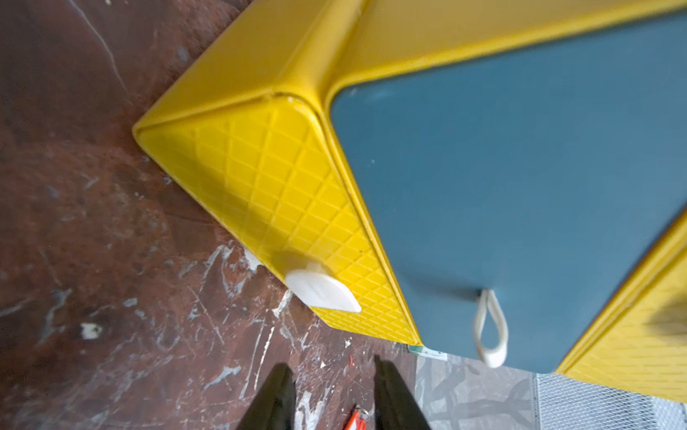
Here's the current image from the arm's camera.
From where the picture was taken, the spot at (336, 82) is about 2.4 inches away.
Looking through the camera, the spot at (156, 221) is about 4.1 inches away.
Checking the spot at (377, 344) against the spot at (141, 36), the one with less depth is the spot at (141, 36).
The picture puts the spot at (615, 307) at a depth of 3.7 inches.
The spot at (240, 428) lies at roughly 2.6 inches from the camera.
